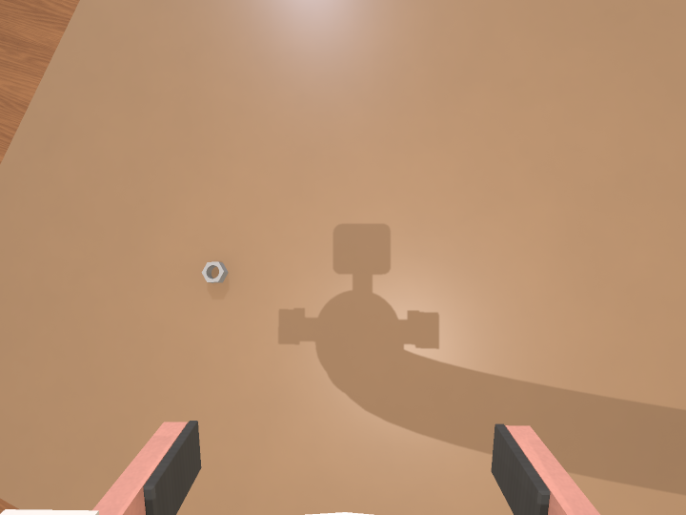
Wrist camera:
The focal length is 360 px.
> Range to the nut near 209,270?
a. 58.4 cm
b. 12.5 cm
c. 34.9 cm
d. 20.9 cm
c.
> How far from the camera would you say the spot at 442,9 is?
a. 16.1 cm
b. 10.7 cm
c. 36.4 cm
d. 24.2 cm
c.
> I'd like to know how much farther the spot at 120,339 is than the spot at 611,458 from where the camera is.
a. 10.7 cm
b. 3.8 cm
c. 18.0 cm
d. 6.3 cm
d.
> I need to know if the spot at 287,339 is closer than 78 cm to the camera.
a. Yes
b. No
a.
> How far from the spot at 611,458 is the nut near 209,270?
a. 38.1 cm
b. 61.5 cm
c. 160.2 cm
d. 99.3 cm
a.
